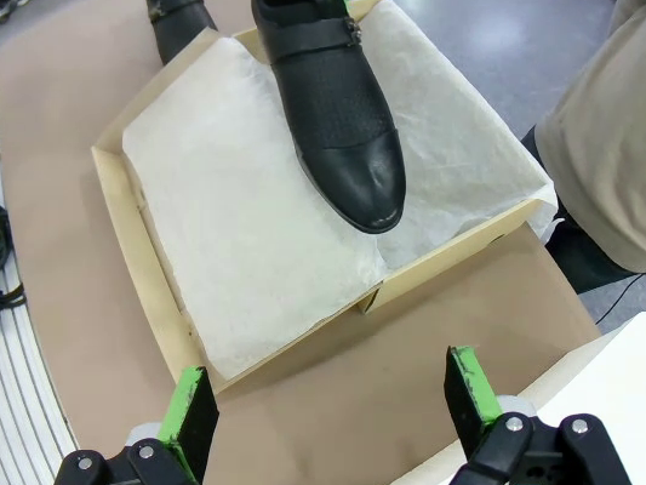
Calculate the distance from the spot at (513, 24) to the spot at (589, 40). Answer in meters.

About 0.418 m

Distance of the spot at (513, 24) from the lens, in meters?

About 1.883 m

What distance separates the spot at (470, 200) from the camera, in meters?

About 0.466 m

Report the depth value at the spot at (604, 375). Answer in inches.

About 11.5 in

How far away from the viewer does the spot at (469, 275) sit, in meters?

About 0.477 m

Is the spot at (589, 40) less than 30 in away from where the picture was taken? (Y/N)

N

